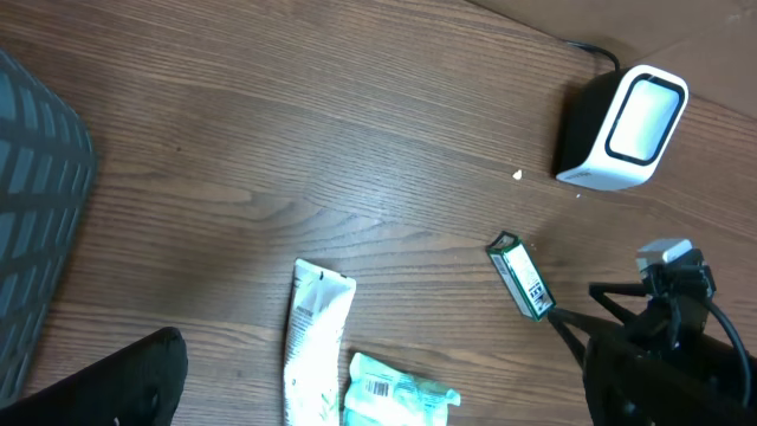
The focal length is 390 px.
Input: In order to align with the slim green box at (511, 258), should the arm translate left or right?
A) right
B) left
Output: A) right
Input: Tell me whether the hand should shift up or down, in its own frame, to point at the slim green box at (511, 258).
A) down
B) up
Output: A) down
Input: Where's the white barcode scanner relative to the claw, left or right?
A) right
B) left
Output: A) right
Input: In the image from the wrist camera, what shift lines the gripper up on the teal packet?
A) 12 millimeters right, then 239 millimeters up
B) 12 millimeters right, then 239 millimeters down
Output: B) 12 millimeters right, then 239 millimeters down
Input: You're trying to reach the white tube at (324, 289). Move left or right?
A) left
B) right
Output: A) left
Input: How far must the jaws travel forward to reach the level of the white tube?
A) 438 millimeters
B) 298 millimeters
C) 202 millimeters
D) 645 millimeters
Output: C) 202 millimeters
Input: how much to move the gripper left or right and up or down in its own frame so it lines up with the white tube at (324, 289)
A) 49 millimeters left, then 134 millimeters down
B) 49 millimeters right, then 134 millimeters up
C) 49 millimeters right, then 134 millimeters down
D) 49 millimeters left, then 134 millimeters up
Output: A) 49 millimeters left, then 134 millimeters down
